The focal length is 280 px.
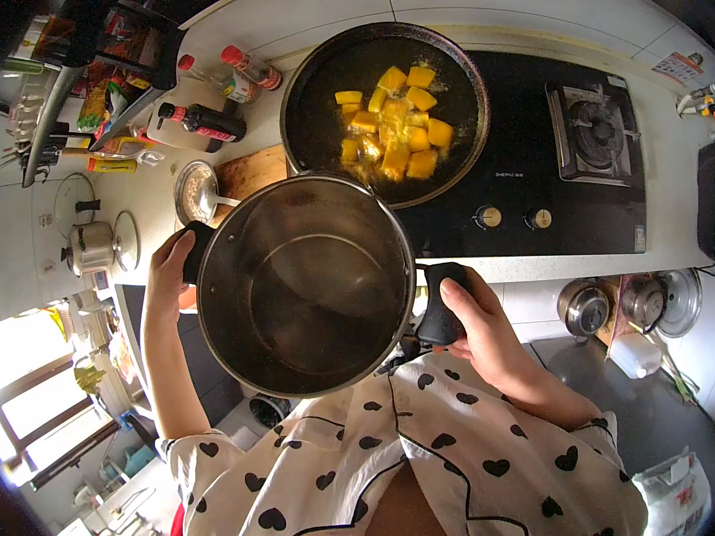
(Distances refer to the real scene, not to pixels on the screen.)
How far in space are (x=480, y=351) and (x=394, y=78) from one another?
0.386 metres

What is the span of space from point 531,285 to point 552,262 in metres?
0.841

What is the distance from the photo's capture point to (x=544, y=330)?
1.056 m

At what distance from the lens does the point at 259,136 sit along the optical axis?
571 millimetres

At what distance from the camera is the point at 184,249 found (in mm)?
279

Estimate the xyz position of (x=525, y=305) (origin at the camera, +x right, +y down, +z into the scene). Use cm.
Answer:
(80.6, 18.5, 113.5)

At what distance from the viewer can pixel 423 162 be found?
0.360 m

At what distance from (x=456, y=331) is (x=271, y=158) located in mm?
519

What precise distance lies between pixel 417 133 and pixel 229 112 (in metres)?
0.492

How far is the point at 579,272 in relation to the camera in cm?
43.8

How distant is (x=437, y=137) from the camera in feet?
1.142

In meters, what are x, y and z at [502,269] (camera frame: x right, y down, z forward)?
(0.287, 0.004, 0.489)

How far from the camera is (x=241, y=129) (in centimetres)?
56.8

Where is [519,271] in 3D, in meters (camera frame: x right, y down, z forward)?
(0.323, 0.008, 0.478)

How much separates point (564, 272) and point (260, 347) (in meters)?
0.588

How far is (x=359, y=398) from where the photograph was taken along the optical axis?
0.334 metres

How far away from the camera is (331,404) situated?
0.928 ft
